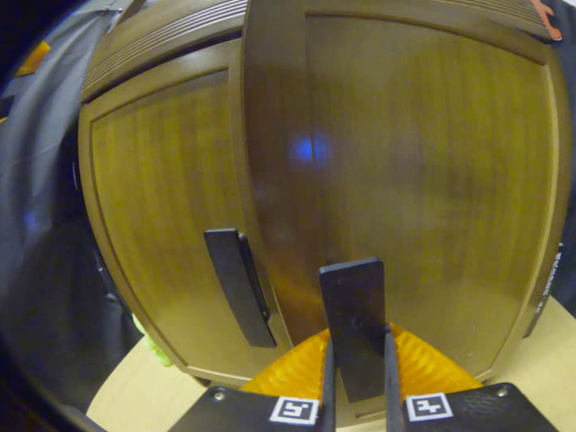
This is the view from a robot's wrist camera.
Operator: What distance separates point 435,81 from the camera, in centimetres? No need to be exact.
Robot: It's 10 centimetres away.
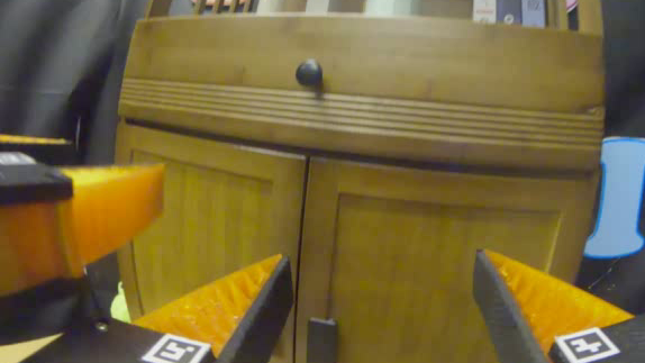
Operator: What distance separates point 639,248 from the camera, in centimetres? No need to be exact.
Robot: It's 48 centimetres away.
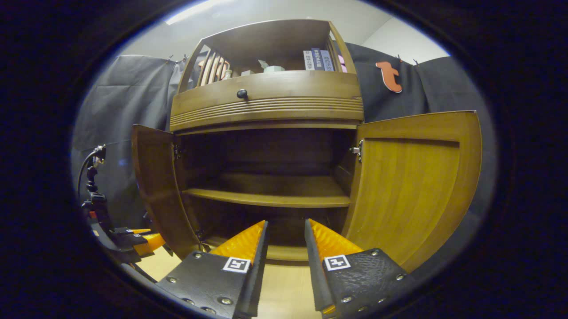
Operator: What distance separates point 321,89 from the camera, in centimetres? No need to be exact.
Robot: It's 22 centimetres away.
